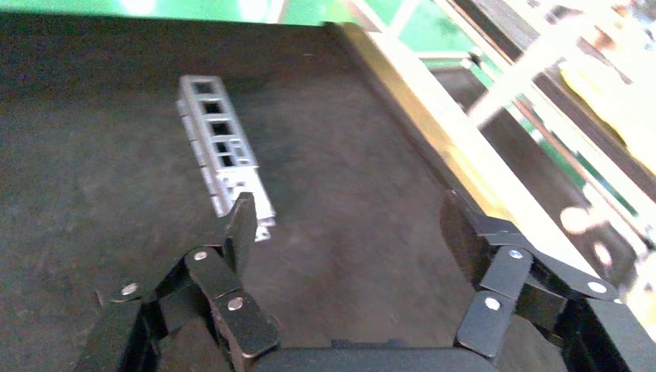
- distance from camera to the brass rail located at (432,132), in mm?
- 386 mm
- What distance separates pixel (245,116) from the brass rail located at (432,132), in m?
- 0.215 m
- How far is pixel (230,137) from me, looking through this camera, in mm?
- 239 mm
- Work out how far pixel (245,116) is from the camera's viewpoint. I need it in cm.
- 28.3 cm
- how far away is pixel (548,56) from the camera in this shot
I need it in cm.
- 51.0 cm
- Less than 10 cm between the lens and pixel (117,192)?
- no
